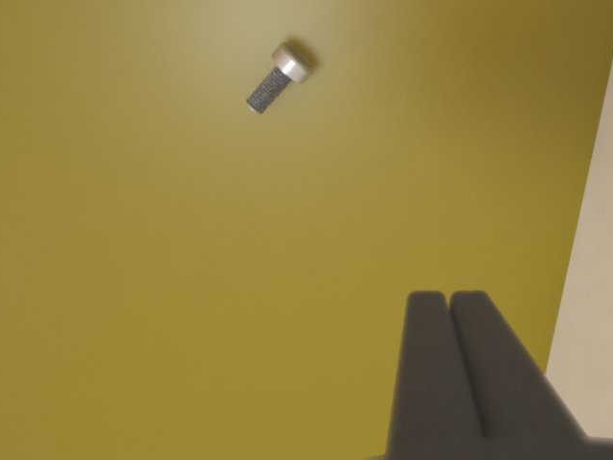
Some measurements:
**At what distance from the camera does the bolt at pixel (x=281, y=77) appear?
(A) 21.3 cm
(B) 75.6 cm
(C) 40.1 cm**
(A) 21.3 cm

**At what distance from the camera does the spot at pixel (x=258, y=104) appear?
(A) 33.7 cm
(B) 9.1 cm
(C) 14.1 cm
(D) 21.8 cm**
(D) 21.8 cm

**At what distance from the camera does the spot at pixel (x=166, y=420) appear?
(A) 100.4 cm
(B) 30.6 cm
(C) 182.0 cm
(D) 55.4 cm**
(B) 30.6 cm

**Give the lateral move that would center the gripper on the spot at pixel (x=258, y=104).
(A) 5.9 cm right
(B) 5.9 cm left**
(B) 5.9 cm left

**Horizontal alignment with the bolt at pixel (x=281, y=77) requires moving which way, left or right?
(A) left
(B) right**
(A) left

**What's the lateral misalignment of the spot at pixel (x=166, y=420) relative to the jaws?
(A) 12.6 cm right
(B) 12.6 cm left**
(B) 12.6 cm left

